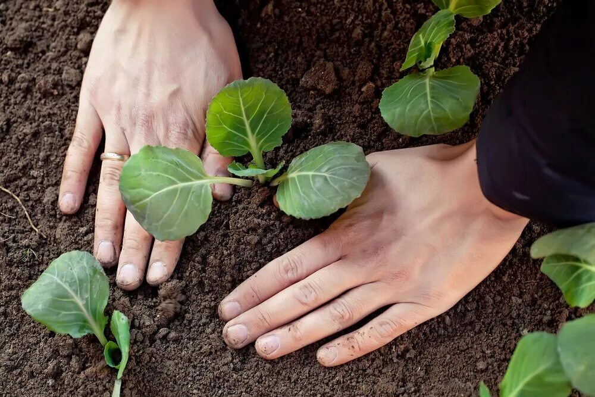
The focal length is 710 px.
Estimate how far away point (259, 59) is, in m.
0.473
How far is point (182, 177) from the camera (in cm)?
39.8
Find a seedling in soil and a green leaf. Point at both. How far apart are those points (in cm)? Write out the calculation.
Seedling in soil: pixel (239, 134), depth ≈ 41.6 cm
Green leaf: pixel (168, 191), depth ≈ 38.8 cm
Offset across the image ≈ 5.0 cm
Depth offset = 41.6 − 38.8 = 2.8 cm
Distance = √(offset across the image² + depth offset²) = √(5.0² + 2.8²) = 5.7 cm
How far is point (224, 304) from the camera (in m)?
0.426
